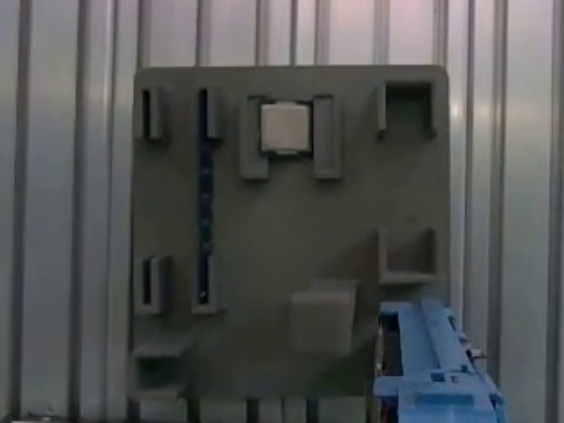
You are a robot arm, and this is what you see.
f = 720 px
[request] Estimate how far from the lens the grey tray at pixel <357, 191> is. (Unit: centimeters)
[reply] 46.7 centimeters from the camera.
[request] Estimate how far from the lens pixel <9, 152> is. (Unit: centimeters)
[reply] 50.9 centimeters from the camera.
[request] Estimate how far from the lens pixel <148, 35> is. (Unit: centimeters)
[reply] 50.0 centimeters from the camera.
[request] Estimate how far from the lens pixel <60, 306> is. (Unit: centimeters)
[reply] 50.5 centimeters from the camera.
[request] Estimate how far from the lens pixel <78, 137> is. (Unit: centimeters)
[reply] 50.6 centimeters from the camera.
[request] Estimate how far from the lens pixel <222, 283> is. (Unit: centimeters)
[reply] 47.2 centimeters from the camera.
